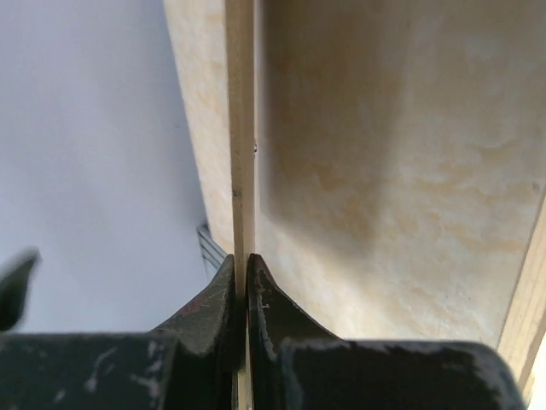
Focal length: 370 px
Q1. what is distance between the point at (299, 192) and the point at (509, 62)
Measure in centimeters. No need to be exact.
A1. Around 23cm.

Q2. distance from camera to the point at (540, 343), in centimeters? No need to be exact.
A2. Around 22cm.

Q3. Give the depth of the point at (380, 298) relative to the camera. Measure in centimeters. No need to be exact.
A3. Around 33cm.

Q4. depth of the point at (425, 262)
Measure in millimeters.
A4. Around 276mm.

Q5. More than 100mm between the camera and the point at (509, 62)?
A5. Yes.

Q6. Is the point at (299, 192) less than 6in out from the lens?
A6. No.

